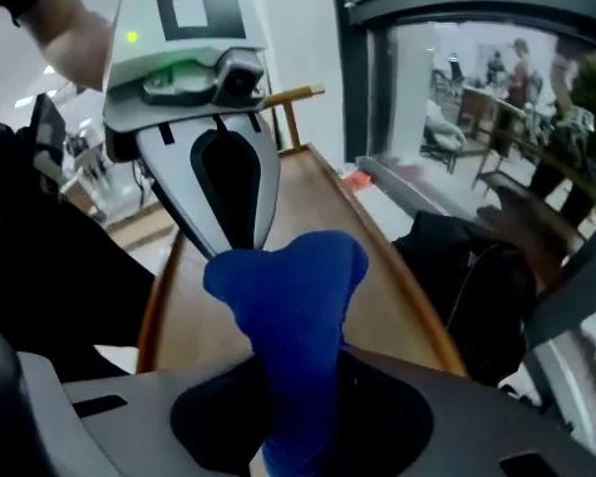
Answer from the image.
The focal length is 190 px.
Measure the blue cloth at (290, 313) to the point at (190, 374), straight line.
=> 1.9 inches
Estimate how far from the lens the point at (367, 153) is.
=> 34.6 inches
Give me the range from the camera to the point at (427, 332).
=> 4.9 inches
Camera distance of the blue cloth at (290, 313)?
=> 3.2 inches
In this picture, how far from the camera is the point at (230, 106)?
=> 4.4 inches
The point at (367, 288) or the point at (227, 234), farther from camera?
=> The point at (367, 288)
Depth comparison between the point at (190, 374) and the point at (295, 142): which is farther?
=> The point at (295, 142)
